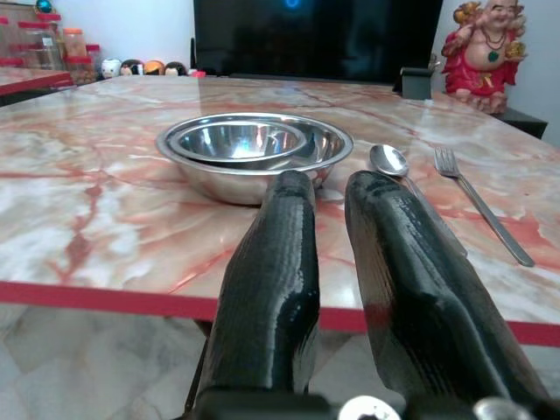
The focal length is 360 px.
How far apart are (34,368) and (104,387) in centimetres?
23.4

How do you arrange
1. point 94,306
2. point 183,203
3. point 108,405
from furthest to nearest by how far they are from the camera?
point 108,405, point 183,203, point 94,306

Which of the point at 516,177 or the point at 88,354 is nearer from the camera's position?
the point at 516,177

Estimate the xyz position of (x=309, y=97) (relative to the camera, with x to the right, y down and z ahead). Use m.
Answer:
(0.066, -0.229, 0.749)

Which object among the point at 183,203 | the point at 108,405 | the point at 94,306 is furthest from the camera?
the point at 108,405

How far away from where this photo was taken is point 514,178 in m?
0.373

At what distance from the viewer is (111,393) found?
950 mm

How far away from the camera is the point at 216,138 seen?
1.118 ft

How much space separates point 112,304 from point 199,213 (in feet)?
0.320

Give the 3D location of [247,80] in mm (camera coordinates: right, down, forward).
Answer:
(-83, -333, 936)

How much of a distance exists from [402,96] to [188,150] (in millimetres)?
646

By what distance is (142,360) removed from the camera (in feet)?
3.475

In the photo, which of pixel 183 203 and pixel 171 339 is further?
pixel 171 339

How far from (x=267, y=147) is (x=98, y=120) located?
0.338 m

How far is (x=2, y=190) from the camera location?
315mm

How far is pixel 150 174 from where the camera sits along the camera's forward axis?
34.6cm

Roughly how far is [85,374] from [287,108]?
0.949 metres

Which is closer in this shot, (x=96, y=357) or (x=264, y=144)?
(x=264, y=144)

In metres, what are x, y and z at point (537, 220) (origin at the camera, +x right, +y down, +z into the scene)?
(0.216, 0.013, 0.290)

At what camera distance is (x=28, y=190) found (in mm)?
316

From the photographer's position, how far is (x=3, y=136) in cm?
45.1

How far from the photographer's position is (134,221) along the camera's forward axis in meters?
0.271

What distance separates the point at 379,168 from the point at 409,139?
0.528 feet
